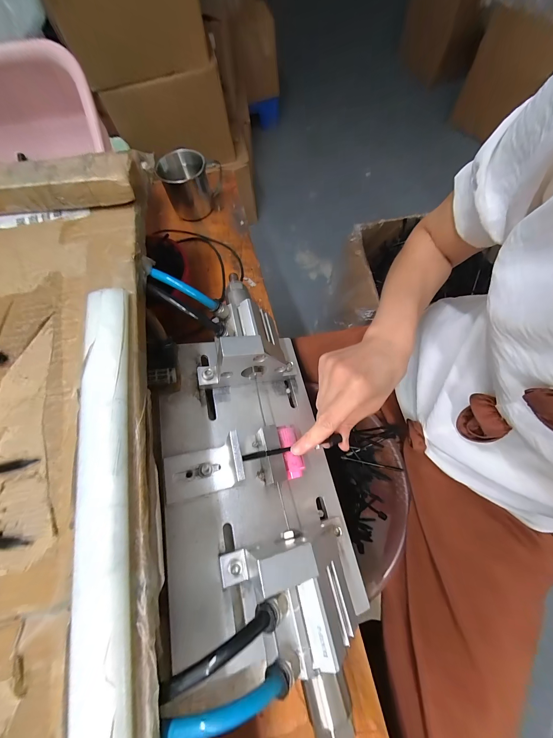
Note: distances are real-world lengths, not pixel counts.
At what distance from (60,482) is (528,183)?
14.40 inches

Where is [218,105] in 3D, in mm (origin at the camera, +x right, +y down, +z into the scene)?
(-200, -907, 901)

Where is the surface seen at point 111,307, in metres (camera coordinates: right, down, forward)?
(-0.120, -0.045, 0.191)

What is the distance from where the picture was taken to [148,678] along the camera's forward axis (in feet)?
0.412

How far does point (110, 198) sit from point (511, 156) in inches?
13.32

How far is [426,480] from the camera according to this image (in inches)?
15.40

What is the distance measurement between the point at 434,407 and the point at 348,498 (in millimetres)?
238

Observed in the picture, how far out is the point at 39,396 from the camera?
0.178 m

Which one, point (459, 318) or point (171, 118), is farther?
point (171, 118)

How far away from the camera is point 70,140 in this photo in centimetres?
38.0

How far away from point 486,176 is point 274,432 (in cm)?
28.9

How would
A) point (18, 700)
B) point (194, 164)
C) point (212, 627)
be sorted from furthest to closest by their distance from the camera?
point (194, 164)
point (212, 627)
point (18, 700)

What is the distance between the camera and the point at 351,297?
2.418ft

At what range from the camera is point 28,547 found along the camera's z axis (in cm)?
14.5

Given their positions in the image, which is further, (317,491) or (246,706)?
(317,491)

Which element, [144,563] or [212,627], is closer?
[144,563]

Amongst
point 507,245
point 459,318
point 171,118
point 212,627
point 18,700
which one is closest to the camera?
point 18,700

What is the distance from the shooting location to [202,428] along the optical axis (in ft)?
0.841

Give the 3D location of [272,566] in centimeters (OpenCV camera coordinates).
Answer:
(-0.2, 12.3, 16.3)

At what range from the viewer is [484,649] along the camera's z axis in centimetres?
28.7

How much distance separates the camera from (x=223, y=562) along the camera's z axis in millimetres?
203

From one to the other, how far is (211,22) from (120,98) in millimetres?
523

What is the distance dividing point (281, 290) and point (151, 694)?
122.8cm
